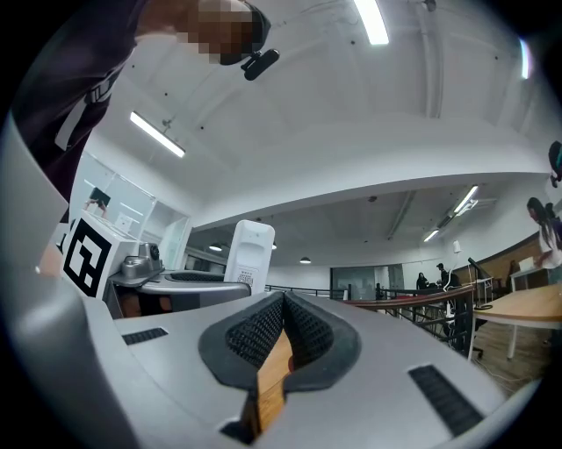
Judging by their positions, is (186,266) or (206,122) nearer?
(206,122)

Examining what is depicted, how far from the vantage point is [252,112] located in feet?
7.533

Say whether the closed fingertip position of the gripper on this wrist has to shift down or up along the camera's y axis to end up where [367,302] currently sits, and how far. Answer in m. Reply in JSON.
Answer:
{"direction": "down", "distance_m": 0.673}

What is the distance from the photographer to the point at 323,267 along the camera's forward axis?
6935 mm

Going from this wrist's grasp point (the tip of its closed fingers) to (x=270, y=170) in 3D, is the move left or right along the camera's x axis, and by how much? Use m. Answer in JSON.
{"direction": "left", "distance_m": 0.230}

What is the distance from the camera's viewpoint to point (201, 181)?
13.061 ft

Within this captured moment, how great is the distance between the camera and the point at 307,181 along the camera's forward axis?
2.023 metres

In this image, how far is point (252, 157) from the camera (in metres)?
3.289

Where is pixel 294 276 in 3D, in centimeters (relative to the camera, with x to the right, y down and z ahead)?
(71.9, 311.6, 743.9)

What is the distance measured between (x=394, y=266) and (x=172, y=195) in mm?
9743

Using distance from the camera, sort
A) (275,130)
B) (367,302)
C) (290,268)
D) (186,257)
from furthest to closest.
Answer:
(290,268), (186,257), (275,130), (367,302)

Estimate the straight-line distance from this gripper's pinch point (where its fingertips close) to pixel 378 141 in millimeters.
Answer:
2633

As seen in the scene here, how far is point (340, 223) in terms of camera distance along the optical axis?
5.137m

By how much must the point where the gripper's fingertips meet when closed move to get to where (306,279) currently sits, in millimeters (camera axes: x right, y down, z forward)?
(1338, 3086, 6967)

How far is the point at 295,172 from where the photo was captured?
2247 mm

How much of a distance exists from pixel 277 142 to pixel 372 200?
2.691m

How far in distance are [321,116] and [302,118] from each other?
0.405 meters

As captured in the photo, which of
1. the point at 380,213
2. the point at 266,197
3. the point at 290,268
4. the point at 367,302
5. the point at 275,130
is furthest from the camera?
the point at 290,268

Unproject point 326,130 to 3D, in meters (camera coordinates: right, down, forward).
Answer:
(0.918, -1.959, 2.370)

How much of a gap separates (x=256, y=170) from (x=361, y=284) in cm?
740.7

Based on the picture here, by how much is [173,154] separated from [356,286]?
957.7 centimetres

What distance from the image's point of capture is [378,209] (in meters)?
4.094

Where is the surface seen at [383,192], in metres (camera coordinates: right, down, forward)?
(1.361, -0.421, 1.515)

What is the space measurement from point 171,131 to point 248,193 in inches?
112.47

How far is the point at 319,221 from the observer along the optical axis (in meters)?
5.161

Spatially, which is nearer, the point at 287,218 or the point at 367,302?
the point at 367,302
